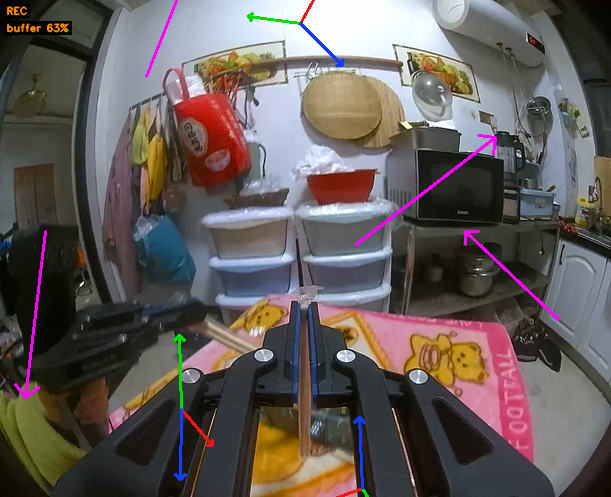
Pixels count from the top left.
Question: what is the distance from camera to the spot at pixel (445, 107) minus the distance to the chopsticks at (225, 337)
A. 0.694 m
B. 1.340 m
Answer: A

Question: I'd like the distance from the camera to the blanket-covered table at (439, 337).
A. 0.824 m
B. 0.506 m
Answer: B

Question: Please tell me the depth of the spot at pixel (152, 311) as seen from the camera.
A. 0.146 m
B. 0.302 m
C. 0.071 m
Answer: A

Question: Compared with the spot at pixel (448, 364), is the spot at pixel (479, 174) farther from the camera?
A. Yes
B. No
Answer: A

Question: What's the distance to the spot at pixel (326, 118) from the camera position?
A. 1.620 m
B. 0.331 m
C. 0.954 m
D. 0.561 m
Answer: C

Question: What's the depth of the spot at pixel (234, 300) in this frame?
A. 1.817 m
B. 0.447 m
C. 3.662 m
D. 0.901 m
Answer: D

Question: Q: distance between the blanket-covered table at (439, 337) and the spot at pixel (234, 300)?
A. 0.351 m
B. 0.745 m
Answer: B

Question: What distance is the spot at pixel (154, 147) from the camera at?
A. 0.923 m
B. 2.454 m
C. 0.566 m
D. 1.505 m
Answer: A

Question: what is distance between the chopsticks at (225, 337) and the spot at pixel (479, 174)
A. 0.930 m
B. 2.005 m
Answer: A

